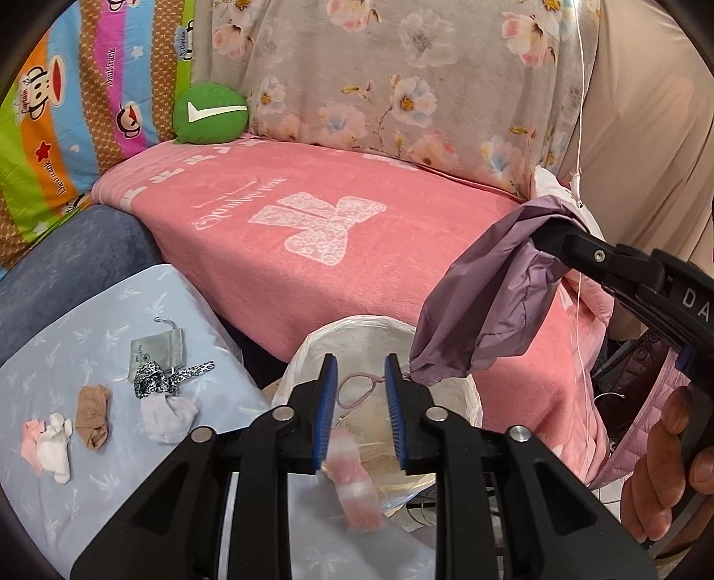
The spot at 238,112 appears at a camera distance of 909 millimetres.
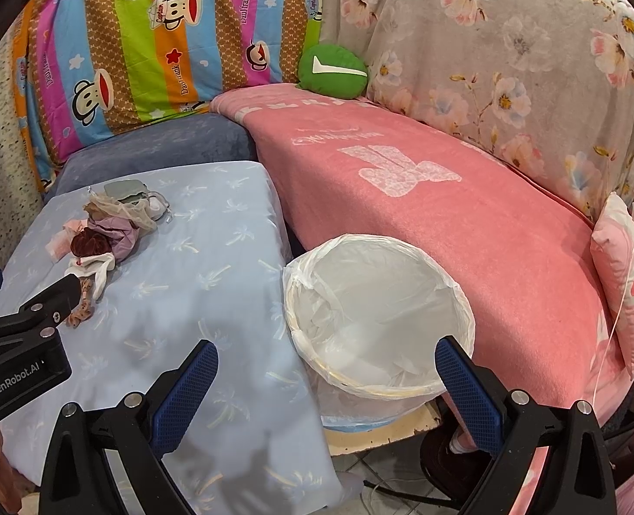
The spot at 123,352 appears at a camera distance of 242 millimetres.
